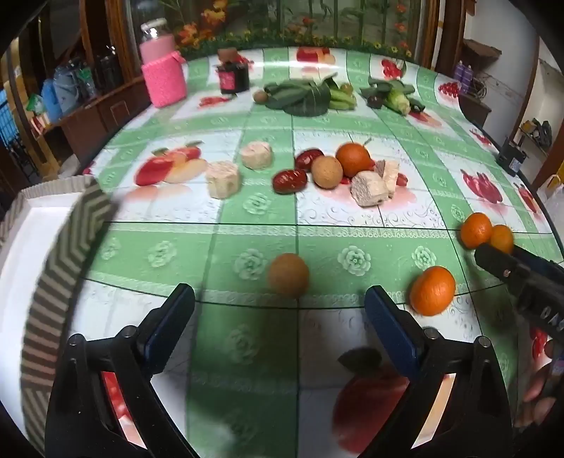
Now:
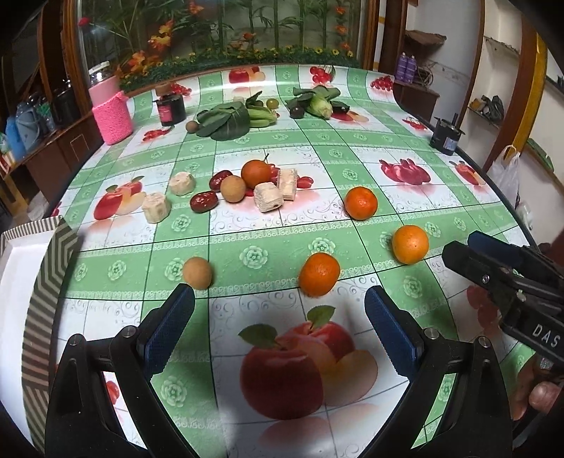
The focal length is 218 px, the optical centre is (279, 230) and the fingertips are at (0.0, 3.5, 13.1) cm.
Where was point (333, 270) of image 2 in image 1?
[451, 288]
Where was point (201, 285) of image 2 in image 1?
[292, 291]
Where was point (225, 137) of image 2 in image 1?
[301, 113]
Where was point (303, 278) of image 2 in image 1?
[418, 294]
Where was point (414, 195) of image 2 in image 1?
[493, 213]
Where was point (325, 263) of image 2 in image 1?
[447, 279]
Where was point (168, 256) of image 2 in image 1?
[240, 244]
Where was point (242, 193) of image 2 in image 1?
[338, 179]
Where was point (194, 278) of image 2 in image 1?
[284, 282]
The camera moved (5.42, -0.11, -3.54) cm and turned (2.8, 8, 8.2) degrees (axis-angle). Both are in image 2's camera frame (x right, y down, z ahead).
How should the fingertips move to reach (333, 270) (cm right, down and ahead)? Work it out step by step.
Same point in image 1: (451, 288)
Lens distortion: too large to triangulate
Estimated depth ≈ 13.9 cm
Right of the camera ≈ 3.6 cm
Down from the camera ≈ 2.7 cm
From the fingertips = (right, down, depth) − fingertips = (3.6, 2.7, 13.9) − (0.0, 3.5, 13.1) = (3.6, -0.8, 0.8) cm
Between the fingers? maybe
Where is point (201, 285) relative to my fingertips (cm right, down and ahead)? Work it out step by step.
Same point in image 1: (292, 291)
Lens distortion: too large to triangulate
Estimated depth ≈ 14.8 cm
Right of the camera ≈ -5.7 cm
Down from the camera ≈ 4.0 cm
From the fingertips = (right, down, depth) − fingertips = (-5.7, 4.0, 14.8) − (0.0, 3.5, 13.1) = (-5.7, 0.5, 1.7) cm
Between the fingers? no
